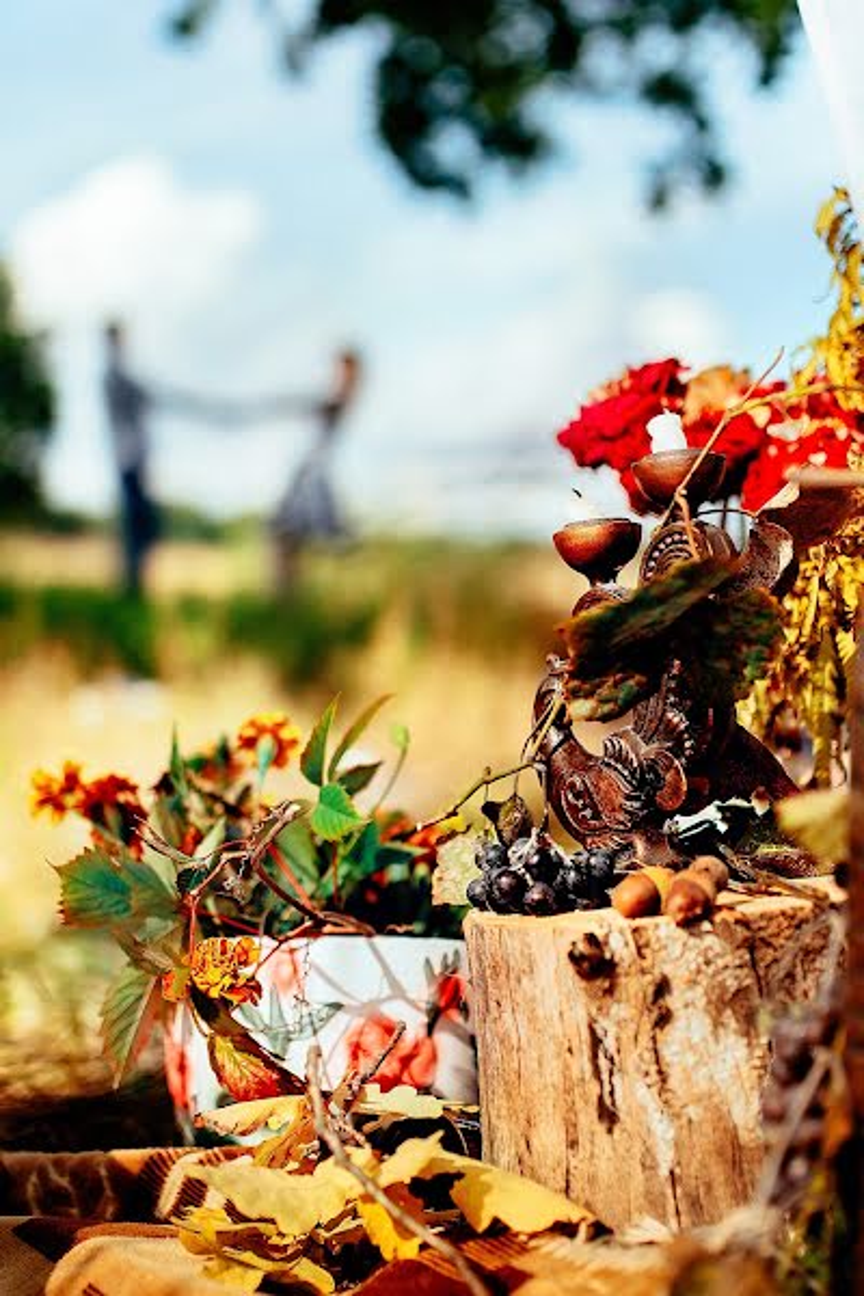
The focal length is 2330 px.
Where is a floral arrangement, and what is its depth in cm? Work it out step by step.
Pixel: (236, 875)
Edges: (68, 923), (405, 759)
Apparent size = sqrt((405 - 68)^2 + (923 - 759)^2) = 375 px
Physical size ≈ 17.1 cm
Depth = focal length * physical size / apparent size = 2330 * 17.1 / 375 = 106.2 cm
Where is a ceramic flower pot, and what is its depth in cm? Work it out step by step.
Pixel: (346, 1018)
Edges: (165, 1046), (465, 996)
Apparent size = sqrt((465 - 165)^2 + (1046 - 996)^2) = 304 px
Physical size ≈ 13.3 cm
Depth = focal length * physical size / apparent size = 2330 * 13.3 / 304 = 101.9 cm
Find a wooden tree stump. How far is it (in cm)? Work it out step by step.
Pixel: (638, 1050)
Edges: (487, 1150), (841, 899)
Apparent size = sqrt((841 - 487)^2 + (1150 - 899)^2) = 434 px
Physical size ≈ 16.0 cm
Depth = focal length * physical size / apparent size = 2330 * 16.0 / 434 = 85.9 cm
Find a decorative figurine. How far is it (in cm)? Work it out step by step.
Pixel: (677, 713)
Edges: (633, 860), (668, 415)
Apparent size = sqrt((668 - 633)^2 + (860 - 415)^2) = 446 px
Physical size ≈ 17.9 cm
Depth = focal length * physical size / apparent size = 2330 * 17.9 / 446 = 93.5 cm
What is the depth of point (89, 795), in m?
1.16
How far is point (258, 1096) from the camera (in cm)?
98.9
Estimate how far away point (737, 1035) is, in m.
0.85
